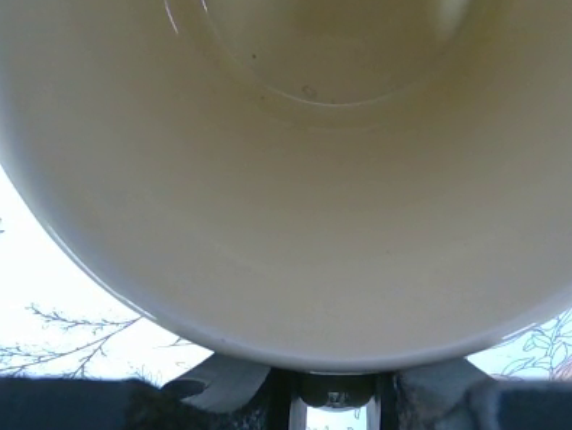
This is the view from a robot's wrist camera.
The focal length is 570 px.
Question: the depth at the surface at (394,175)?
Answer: About 118 mm

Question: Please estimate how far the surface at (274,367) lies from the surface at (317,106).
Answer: About 80 mm

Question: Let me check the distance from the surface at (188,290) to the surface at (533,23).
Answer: About 83 mm

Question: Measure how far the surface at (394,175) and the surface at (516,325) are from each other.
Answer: About 48 mm

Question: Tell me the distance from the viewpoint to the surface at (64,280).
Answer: About 194 mm

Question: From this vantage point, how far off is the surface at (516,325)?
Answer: About 77 mm

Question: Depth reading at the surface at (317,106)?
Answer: About 146 mm

